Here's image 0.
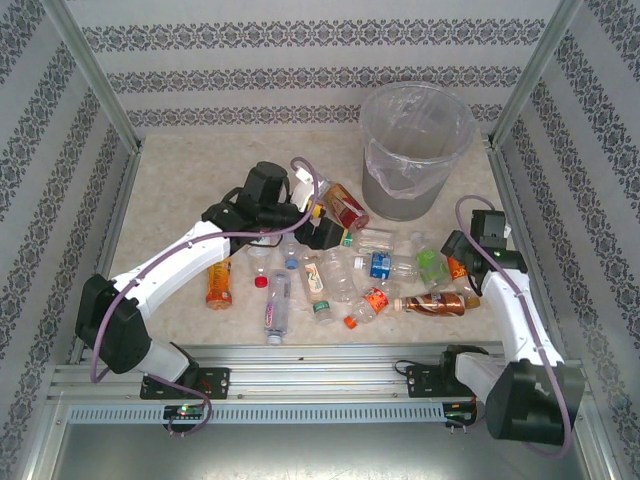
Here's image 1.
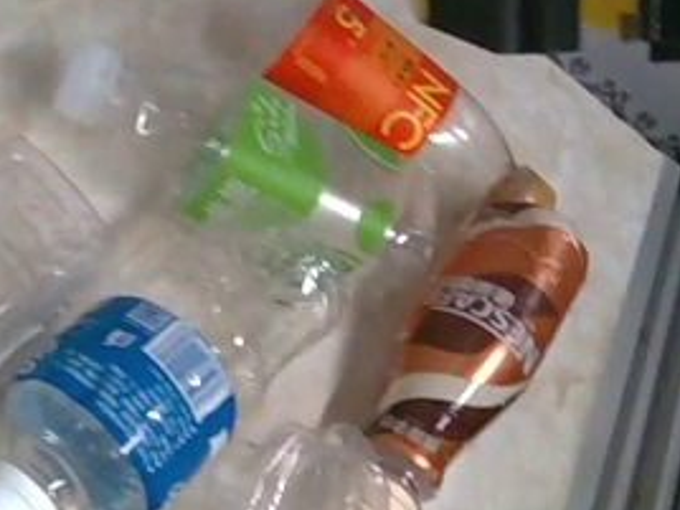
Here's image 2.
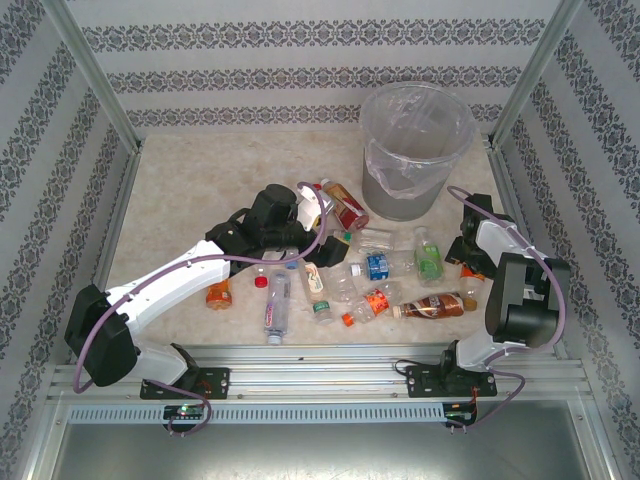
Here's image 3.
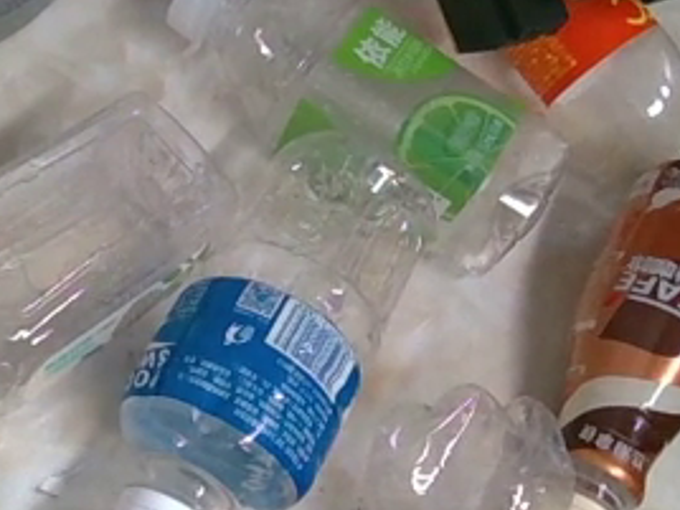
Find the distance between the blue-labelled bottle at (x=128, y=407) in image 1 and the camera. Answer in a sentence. The estimated depth of the blue-labelled bottle at (x=128, y=407) in image 1 from the camera is 297mm.
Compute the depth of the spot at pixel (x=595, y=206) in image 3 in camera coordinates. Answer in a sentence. In camera coordinates, the spot at pixel (x=595, y=206) in image 3 has a depth of 450mm.
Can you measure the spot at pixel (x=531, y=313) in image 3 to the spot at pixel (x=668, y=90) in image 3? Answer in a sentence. The distance separating the spot at pixel (x=531, y=313) in image 3 and the spot at pixel (x=668, y=90) in image 3 is roughly 118mm.
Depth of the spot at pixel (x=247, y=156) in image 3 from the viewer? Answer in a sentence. The spot at pixel (x=247, y=156) in image 3 appears at a camera distance of 400mm.
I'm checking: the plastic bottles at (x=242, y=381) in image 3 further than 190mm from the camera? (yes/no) Yes
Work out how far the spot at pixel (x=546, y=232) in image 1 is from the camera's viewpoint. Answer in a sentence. The spot at pixel (x=546, y=232) in image 1 lies at roughly 433mm from the camera.
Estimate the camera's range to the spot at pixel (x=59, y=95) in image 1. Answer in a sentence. The spot at pixel (x=59, y=95) in image 1 is at a depth of 381mm.
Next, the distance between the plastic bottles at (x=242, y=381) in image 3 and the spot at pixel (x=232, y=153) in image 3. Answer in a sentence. A straight line from the plastic bottles at (x=242, y=381) in image 3 to the spot at pixel (x=232, y=153) in image 3 would be 140mm long.
